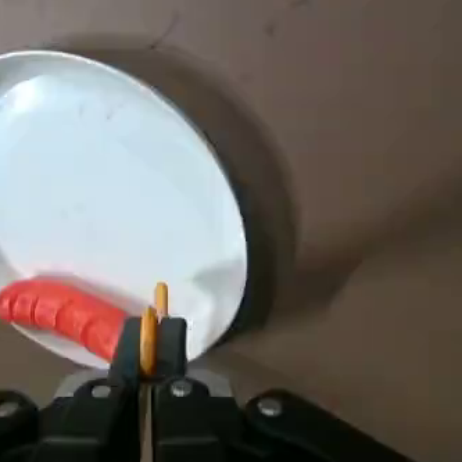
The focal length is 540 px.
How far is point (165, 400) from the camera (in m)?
0.105
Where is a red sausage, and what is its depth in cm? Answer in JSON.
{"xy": [47, 304], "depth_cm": 29.0}
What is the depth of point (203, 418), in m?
0.098
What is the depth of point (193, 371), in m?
0.130
